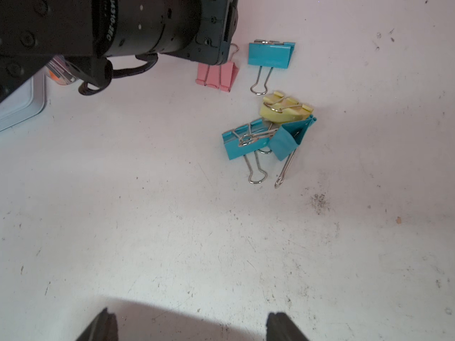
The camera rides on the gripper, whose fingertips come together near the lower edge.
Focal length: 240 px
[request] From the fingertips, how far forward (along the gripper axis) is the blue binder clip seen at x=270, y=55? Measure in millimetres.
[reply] Ignoring sideways offset, the blue binder clip seen at x=270, y=55 is ahead of the fingertips along the gripper's pointing direction by 271 millimetres.
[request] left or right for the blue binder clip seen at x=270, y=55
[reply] To center on the blue binder clip seen at x=270, y=55, the arm must translate right.
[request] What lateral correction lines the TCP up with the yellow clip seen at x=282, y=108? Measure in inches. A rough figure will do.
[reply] Taken left-right from the claw, the yellow clip seen at x=282, y=108 is located 4 inches right.
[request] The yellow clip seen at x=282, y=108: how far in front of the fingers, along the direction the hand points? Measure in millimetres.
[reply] The yellow clip seen at x=282, y=108 lies ahead of the gripper tips, along the gripper axis, by 213 millimetres.
